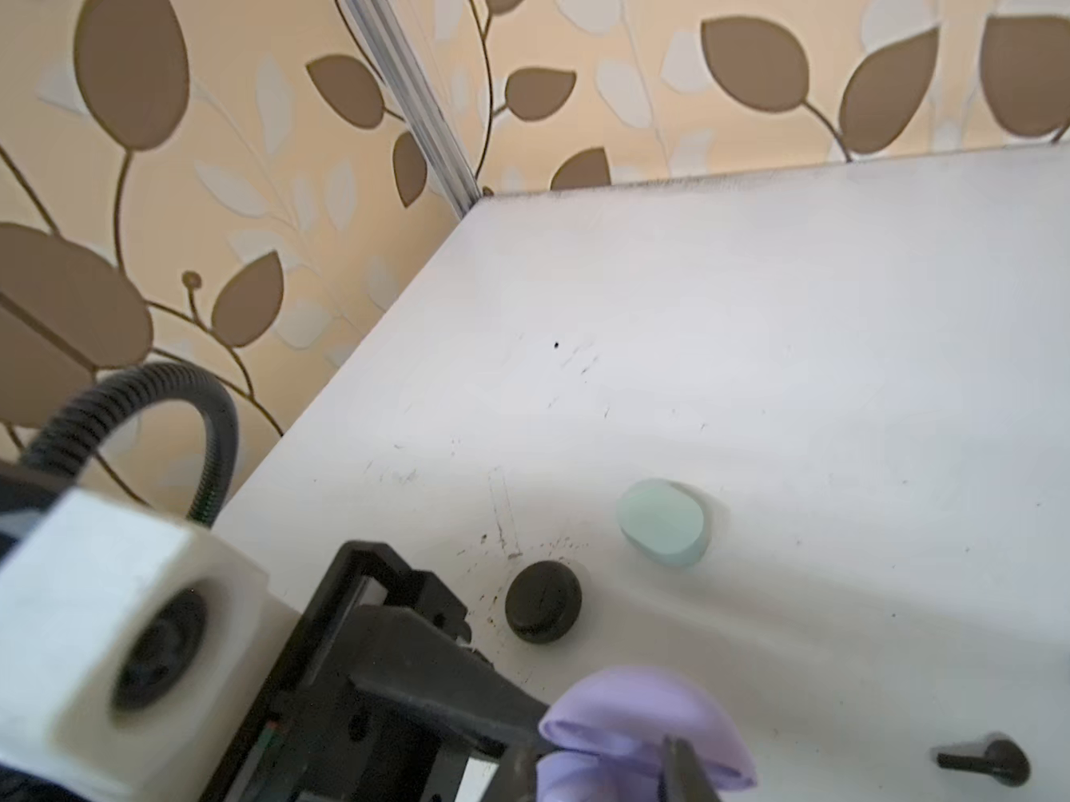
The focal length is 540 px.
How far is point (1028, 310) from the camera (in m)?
0.35
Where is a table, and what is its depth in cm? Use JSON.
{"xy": [890, 332], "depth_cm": 38.0}
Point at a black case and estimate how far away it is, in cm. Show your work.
Position in the image: (542, 601)
Edge pixels: (513, 632), (573, 572)
Size in the image = sqrt((573 - 513)^2 + (632 - 572)^2) = 85 px
Physical size ≈ 4.9 cm
Depth = focal length * physical size / size in the image = 540 * 4.9 / 85 = 31.1 cm
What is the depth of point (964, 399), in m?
0.33
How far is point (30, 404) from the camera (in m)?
0.45
